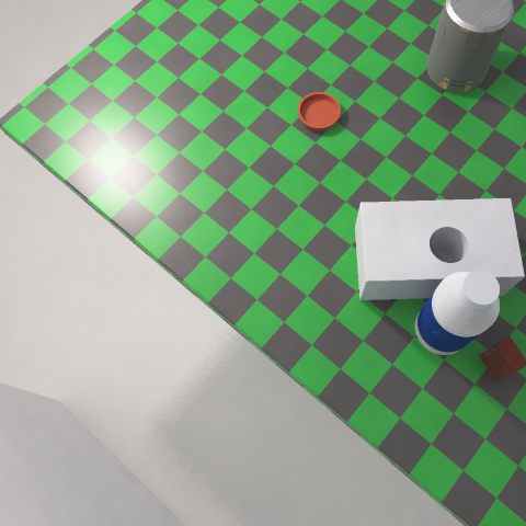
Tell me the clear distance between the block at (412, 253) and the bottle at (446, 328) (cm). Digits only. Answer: 0.4
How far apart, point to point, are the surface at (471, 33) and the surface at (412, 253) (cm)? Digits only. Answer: 25.2
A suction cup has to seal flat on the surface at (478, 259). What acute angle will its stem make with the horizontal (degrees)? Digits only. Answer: 90
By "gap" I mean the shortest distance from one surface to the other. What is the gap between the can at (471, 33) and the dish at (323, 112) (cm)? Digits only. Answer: 12.2
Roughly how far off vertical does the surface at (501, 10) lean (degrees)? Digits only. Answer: 90
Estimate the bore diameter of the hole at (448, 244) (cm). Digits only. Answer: 3.9
